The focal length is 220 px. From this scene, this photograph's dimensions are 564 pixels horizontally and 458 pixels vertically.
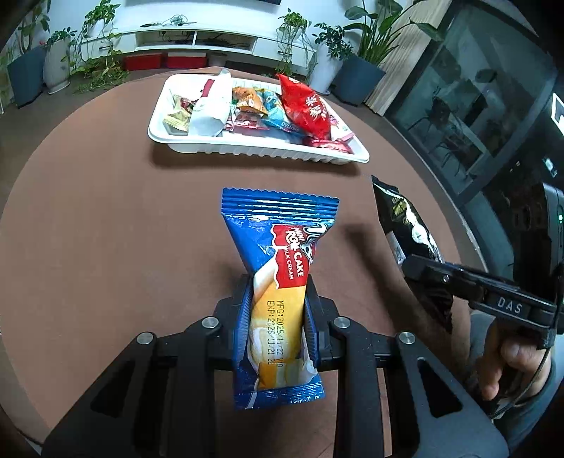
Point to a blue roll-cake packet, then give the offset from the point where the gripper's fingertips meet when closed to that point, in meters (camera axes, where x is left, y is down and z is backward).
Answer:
(279, 268), offset (-0.002, -0.016, 0.032)

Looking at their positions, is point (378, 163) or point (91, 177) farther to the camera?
point (378, 163)

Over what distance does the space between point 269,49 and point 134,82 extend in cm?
165.3

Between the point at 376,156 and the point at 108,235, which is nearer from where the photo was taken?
the point at 108,235

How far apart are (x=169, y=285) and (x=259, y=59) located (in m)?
2.104

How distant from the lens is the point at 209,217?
179 mm

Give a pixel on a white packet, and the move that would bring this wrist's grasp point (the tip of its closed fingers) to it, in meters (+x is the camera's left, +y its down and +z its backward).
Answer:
(212,109), offset (0.066, -0.157, -0.069)

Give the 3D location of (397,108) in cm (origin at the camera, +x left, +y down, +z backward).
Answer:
(-152.7, -146.6, -212.9)

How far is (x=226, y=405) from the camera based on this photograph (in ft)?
0.335

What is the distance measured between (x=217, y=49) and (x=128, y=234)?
1.925m

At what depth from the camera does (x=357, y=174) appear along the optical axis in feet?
0.985

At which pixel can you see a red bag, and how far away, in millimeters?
[307,106], 255 millimeters

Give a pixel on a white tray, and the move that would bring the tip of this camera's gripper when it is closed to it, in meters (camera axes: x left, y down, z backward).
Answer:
[254, 150], offset (0.022, -0.118, -0.099)

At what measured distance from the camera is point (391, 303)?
18.6cm

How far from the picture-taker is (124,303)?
11.6cm

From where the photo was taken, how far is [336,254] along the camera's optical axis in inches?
7.89

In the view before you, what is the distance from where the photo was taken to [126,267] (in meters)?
0.130

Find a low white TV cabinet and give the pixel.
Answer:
[194, 39]

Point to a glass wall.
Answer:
(476, 116)

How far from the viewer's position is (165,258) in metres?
0.146

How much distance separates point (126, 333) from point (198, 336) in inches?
3.37

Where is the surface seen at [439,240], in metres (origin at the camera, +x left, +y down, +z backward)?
(-0.271, 0.024, -0.285)

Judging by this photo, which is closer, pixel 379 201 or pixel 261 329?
pixel 261 329
